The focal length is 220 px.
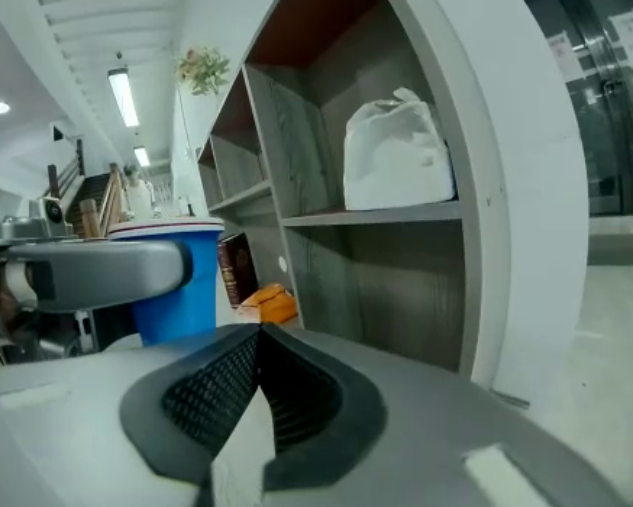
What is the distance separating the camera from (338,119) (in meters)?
0.342

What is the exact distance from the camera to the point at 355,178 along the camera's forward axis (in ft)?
0.644

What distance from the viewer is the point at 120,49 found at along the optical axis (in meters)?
1.006

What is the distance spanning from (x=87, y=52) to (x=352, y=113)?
2.722 meters

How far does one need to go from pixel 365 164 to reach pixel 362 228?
0.214m

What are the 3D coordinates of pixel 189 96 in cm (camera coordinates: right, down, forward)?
(-88.0, -114.0, 115.0)

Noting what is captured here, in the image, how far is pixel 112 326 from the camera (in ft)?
0.404

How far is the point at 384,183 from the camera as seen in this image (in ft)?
0.580

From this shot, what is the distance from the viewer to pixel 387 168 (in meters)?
0.170

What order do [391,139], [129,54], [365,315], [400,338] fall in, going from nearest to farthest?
1. [391,139]
2. [400,338]
3. [365,315]
4. [129,54]

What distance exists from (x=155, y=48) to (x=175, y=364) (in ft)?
9.326

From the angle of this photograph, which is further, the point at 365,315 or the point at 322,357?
the point at 365,315

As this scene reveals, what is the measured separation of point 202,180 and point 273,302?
1.972 ft

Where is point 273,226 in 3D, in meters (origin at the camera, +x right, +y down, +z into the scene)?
(-0.131, -0.081, 0.657)

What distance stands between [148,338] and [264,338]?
2.79 inches

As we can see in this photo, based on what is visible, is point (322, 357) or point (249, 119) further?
point (249, 119)

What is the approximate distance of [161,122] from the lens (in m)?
2.606

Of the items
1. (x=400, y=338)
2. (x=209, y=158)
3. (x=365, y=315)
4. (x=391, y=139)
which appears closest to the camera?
(x=391, y=139)

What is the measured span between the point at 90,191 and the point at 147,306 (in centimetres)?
486.3

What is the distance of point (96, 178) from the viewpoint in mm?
2700

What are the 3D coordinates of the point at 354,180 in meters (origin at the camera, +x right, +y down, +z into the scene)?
(0.036, -0.066, 0.198)

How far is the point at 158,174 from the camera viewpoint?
288.8 cm

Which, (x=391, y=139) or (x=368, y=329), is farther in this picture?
(x=368, y=329)
